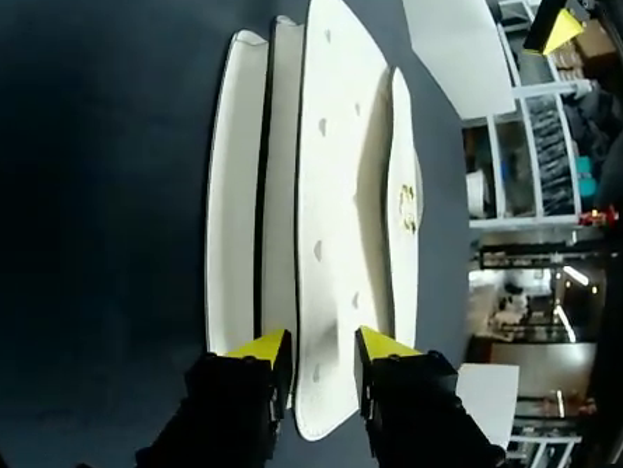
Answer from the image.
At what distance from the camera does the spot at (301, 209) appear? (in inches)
~3.8 inches.
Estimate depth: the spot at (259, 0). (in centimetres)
~14.9 centimetres.
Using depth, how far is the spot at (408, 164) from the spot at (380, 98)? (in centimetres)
~4.3 centimetres.
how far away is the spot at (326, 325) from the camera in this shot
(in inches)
~4.3 inches.
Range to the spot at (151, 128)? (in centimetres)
~10.8 centimetres.
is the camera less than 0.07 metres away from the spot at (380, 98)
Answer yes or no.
No.
